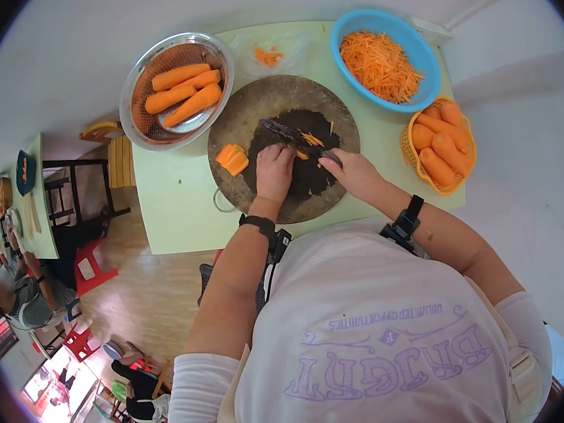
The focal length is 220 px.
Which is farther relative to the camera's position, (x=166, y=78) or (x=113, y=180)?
(x=113, y=180)

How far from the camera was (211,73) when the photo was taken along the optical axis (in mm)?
418

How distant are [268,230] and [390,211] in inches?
8.57

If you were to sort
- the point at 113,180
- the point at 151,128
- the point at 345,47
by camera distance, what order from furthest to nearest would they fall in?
the point at 113,180 > the point at 151,128 > the point at 345,47

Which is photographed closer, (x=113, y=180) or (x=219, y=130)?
(x=219, y=130)

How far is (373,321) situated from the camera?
16.7 centimetres

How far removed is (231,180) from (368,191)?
0.291m

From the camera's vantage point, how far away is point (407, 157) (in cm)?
47.2

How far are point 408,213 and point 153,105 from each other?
0.599 m

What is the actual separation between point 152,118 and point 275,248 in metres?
0.455

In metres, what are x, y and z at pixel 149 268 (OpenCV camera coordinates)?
(-0.906, 0.397, 1.246)

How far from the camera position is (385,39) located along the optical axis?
391mm

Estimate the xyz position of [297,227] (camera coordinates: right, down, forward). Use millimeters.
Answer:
(36, 36, 504)

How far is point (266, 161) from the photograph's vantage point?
0.415 meters

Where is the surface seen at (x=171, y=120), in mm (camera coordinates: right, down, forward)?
(-279, -227, 456)

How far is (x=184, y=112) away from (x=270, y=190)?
0.959ft

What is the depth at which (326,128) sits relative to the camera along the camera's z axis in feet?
1.478

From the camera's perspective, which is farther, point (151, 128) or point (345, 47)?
point (151, 128)

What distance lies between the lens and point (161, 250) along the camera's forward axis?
542mm

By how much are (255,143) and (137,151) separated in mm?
345

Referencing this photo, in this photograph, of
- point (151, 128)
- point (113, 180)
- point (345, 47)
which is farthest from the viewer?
point (113, 180)

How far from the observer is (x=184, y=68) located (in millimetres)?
407

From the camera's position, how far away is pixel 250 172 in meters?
0.467
